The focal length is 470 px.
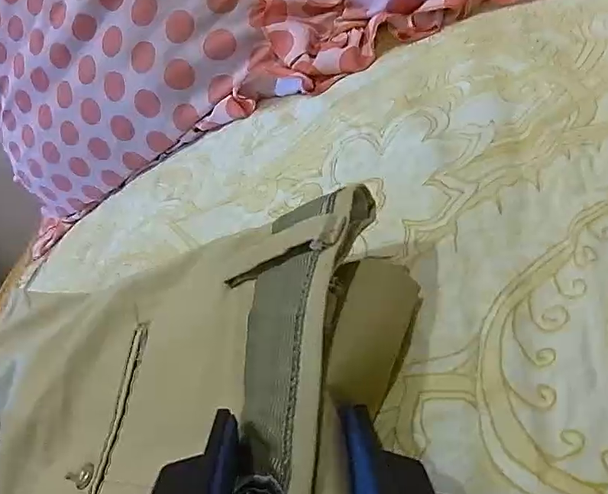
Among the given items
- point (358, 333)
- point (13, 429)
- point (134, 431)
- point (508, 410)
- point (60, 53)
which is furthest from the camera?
point (60, 53)

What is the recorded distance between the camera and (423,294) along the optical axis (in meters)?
0.14

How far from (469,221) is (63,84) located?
0.43 m

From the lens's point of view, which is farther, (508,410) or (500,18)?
(500,18)

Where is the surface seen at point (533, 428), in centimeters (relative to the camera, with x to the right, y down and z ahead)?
(5.3, 4.0, 9.2)

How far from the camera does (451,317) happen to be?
125 mm

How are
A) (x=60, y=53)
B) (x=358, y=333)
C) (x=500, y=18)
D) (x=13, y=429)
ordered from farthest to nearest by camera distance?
(x=60, y=53)
(x=500, y=18)
(x=13, y=429)
(x=358, y=333)

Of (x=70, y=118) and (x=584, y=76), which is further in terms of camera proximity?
(x=70, y=118)

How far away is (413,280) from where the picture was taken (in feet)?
0.46

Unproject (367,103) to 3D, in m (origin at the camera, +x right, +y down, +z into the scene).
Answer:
(0.035, -0.080, 0.250)

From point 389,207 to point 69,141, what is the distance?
404mm

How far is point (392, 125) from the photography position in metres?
0.22

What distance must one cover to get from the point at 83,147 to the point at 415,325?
43.2 centimetres

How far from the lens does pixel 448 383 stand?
4.45 inches

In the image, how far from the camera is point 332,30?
1.107 ft

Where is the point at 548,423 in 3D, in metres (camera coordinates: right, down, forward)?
(0.056, 0.038, 0.091)

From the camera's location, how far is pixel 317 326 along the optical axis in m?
0.12

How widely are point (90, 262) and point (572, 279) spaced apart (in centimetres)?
36.7

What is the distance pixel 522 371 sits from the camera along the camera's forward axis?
0.339 ft

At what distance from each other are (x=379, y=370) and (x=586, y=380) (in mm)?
55

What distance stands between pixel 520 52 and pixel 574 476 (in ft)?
0.64

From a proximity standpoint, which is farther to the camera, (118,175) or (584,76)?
(118,175)

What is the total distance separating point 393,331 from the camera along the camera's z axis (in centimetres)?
12.7
